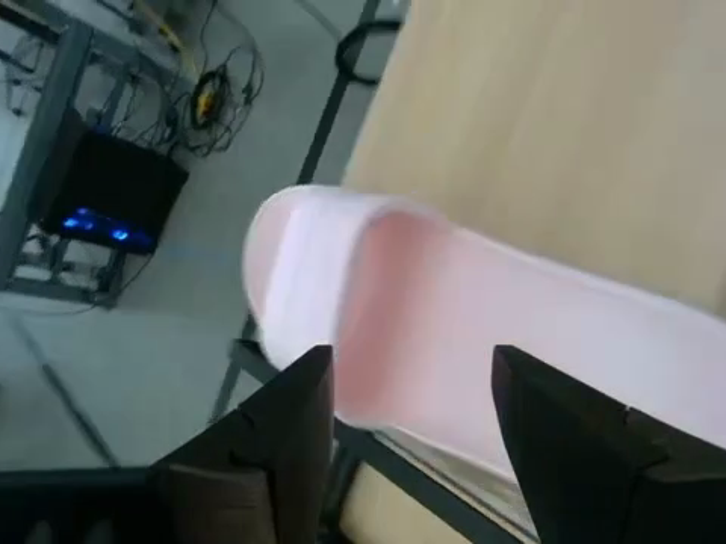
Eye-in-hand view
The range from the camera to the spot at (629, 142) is 0.19 m.
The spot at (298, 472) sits 0.07 m from the camera.
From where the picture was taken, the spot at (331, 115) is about 1.75 m away.
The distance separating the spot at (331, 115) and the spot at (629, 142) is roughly 1.65 m.
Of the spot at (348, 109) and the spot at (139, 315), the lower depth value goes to the spot at (348, 109).
